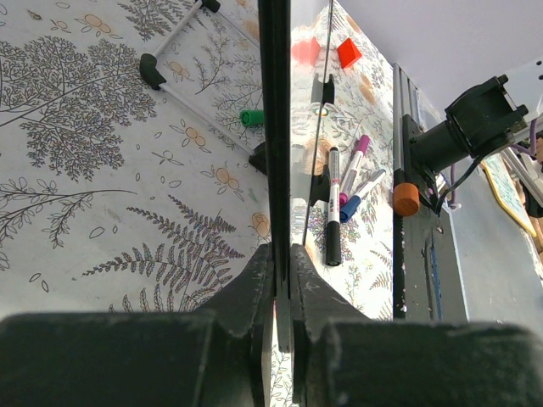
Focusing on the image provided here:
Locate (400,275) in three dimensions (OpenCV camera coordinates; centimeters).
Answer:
(12.9, 7.2, 35.9)

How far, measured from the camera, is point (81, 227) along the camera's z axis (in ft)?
0.581

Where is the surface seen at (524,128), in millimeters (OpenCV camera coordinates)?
(321, -95, 446)

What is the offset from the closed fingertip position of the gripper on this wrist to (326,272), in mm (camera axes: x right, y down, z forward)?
(39, 34, 135)

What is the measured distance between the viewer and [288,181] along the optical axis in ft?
0.323

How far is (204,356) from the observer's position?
0.112ft

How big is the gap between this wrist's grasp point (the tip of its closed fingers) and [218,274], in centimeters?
7.9

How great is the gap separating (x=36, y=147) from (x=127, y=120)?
0.186 ft

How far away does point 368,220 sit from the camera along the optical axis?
0.370 metres

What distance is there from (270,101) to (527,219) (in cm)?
107.4

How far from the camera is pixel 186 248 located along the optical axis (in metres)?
0.210

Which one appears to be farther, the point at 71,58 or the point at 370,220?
the point at 370,220

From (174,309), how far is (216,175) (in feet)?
0.327

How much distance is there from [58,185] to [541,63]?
509 mm

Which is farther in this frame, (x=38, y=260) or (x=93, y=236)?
(x=93, y=236)

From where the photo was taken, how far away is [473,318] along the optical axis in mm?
429

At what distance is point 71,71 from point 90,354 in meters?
0.227

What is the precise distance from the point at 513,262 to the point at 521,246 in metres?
0.137

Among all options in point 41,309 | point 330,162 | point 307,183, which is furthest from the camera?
point 330,162

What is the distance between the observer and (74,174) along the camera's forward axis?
0.614ft

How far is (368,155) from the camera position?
1.461ft

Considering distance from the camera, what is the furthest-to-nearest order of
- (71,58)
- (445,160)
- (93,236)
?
(445,160) > (71,58) > (93,236)

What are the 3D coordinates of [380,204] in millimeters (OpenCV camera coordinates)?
(123, 2, 405)

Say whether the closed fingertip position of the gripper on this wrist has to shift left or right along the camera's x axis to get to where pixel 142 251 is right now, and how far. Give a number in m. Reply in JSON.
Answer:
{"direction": "left", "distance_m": 0.071}

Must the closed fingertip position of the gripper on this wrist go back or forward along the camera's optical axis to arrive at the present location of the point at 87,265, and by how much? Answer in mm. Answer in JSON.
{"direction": "forward", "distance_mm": 21}

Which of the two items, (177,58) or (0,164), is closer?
(0,164)

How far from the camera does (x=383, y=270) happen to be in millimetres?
344
